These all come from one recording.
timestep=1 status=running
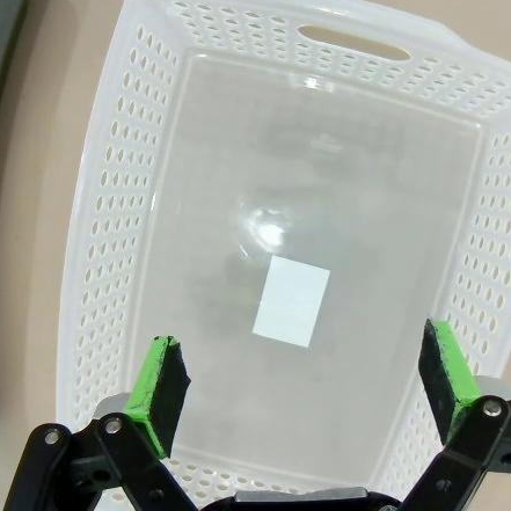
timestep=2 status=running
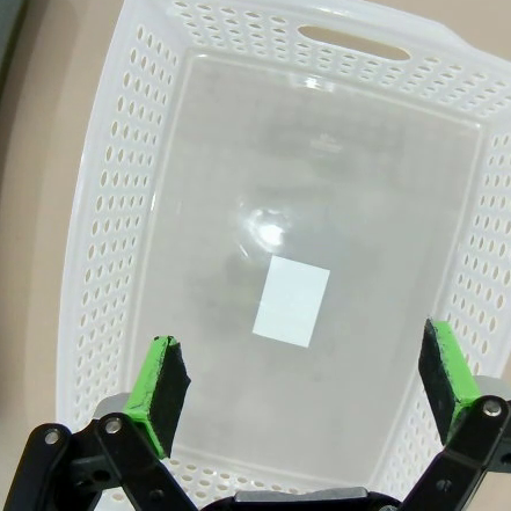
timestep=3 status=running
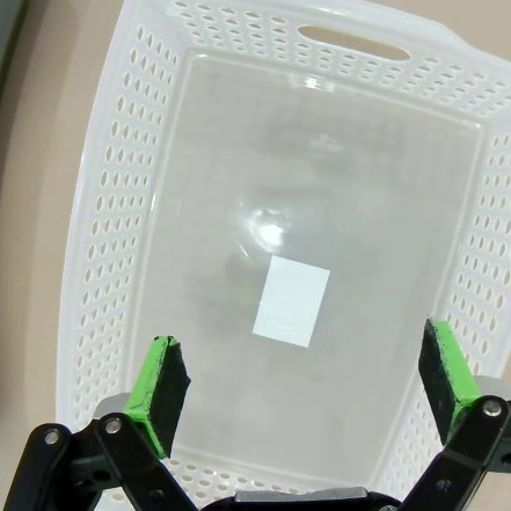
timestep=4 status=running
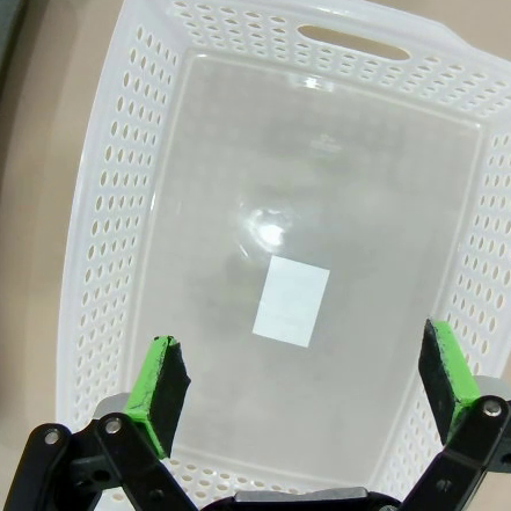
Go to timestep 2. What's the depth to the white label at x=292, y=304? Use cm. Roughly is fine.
25
